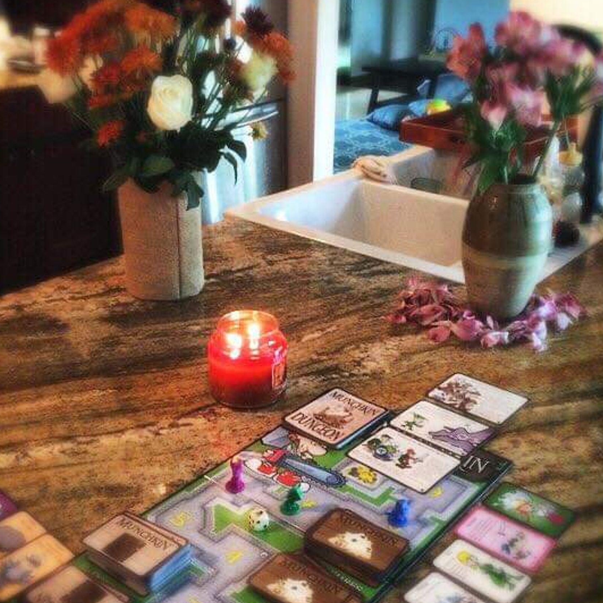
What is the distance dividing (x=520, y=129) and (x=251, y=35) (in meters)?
0.36

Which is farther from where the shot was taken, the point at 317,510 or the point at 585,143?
the point at 585,143

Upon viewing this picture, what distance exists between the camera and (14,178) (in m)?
2.13

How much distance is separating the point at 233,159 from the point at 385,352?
1.07 ft

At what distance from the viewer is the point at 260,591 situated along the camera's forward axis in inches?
21.5

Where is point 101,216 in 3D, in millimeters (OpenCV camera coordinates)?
(-579, -247, 2068)

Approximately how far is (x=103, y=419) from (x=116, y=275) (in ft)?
1.32

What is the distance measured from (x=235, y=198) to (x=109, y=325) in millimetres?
604

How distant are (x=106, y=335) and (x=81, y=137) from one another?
154cm

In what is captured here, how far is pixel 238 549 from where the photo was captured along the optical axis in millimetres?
590

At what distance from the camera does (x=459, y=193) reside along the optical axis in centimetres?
145

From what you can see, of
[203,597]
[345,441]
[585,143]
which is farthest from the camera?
[585,143]

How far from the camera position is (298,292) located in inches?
42.6

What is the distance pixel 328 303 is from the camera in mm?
1047

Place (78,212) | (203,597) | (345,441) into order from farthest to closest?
(78,212) → (345,441) → (203,597)

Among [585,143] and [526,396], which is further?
[585,143]

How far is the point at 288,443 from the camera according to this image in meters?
0.73

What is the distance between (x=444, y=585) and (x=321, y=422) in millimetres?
243

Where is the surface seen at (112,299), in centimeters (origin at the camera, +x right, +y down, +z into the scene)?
(-28, 0, 104)

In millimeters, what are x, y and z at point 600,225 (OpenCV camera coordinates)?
(548, -138, 1325)

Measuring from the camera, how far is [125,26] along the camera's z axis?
2.78 feet

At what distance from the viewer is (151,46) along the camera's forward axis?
0.88m

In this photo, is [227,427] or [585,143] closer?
[227,427]
